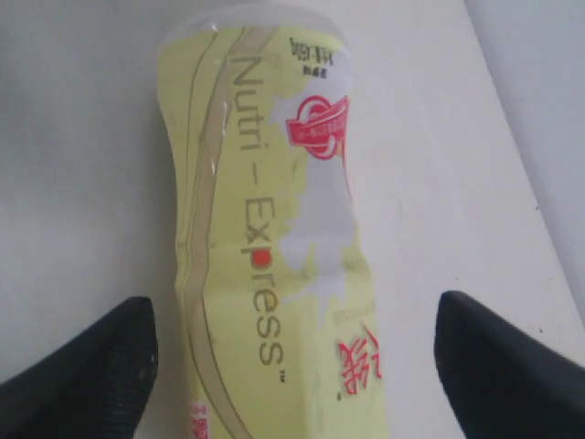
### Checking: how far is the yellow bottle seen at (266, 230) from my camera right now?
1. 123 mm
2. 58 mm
1.

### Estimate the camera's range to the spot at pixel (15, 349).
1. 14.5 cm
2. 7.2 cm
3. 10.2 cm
1.

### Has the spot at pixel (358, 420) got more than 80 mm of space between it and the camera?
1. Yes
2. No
1.

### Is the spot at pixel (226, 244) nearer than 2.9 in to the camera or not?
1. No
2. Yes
1.

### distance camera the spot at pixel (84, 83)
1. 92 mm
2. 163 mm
2.

